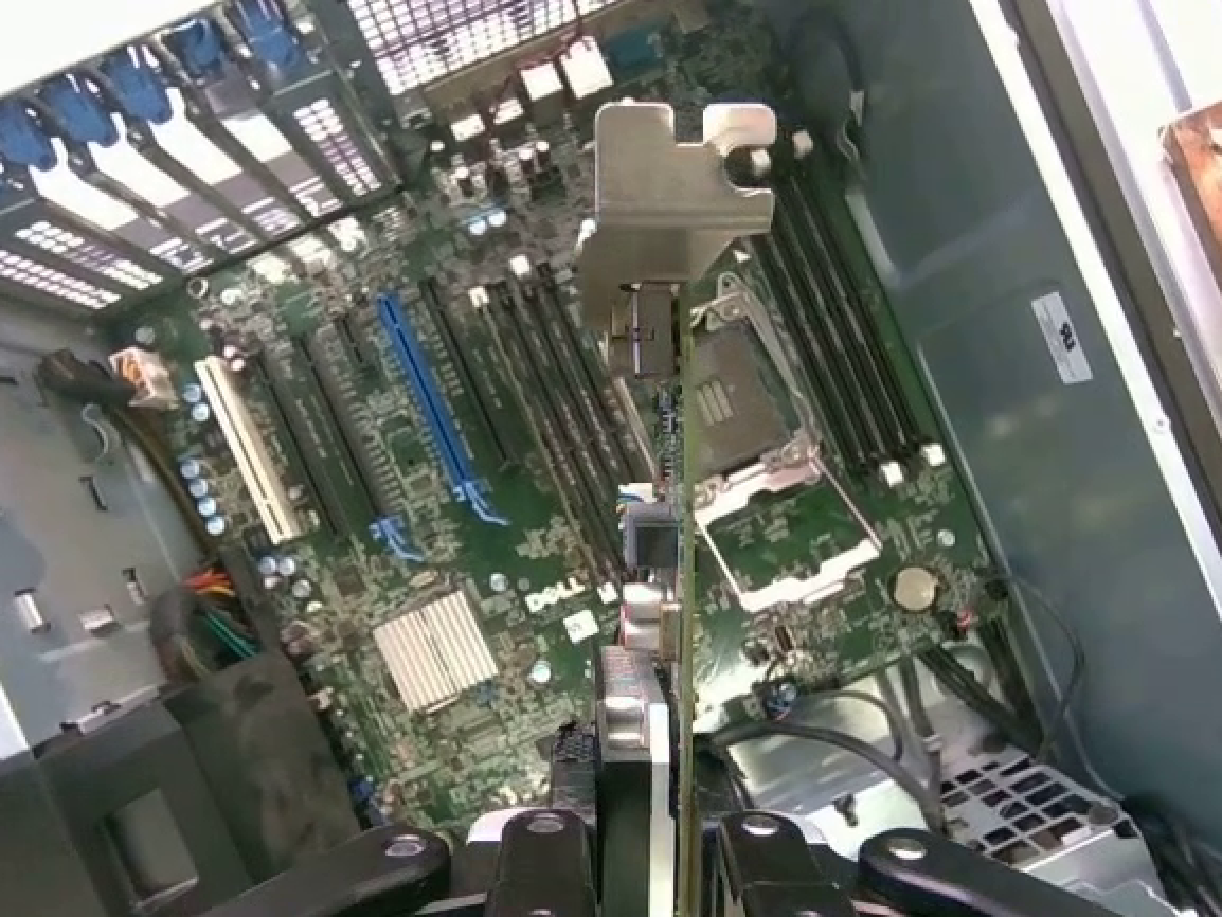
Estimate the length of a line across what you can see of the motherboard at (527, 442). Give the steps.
Actual size ~ 31.0 cm
Endpoints: (245, 564), (879, 291)
Size in the image = sqrt((879 - 245)**2 + (564 - 291)**2) = 690 px
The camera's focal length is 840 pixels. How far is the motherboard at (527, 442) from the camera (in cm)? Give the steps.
Depth = focal length * actual size / size in the image = 840 * 31.0 / 690 = 37.7 cm
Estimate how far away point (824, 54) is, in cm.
33.4
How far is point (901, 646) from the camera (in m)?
0.38
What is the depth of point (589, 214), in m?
0.37
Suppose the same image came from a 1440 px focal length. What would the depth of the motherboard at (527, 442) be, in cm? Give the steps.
Depth = focal length * actual size / size in the image = 1440 * 31.0 / 690 = 64.7 cm
